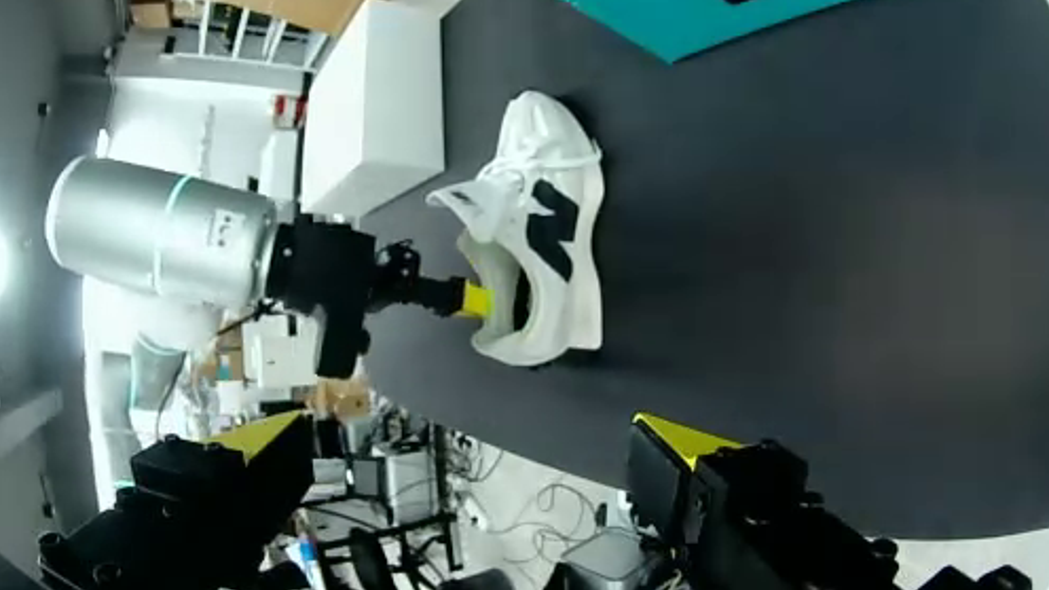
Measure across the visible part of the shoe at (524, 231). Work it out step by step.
True span: about 14.1 cm
Edge pixels: (461, 251), (597, 209)
Span in pixels = sqrt((597 - 461)^2 + (251 - 209)^2) = 142 px
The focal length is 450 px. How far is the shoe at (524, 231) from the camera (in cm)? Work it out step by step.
Distance = focal length * true span / span in pixels = 450 * 14.1 / 142 = 44.7 cm
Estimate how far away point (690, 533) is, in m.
0.069
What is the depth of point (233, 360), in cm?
384.1
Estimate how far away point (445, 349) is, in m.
0.685
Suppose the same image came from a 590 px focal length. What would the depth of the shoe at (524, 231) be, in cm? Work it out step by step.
Distance = focal length * true span / span in pixels = 590 * 14.1 / 142 = 58.6 cm
